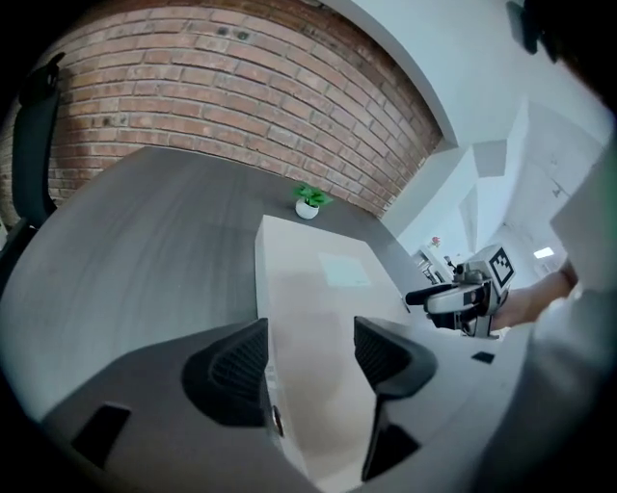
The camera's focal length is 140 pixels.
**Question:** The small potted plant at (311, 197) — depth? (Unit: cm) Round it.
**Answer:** 35 cm

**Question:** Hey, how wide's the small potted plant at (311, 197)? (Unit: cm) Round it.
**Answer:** 8 cm

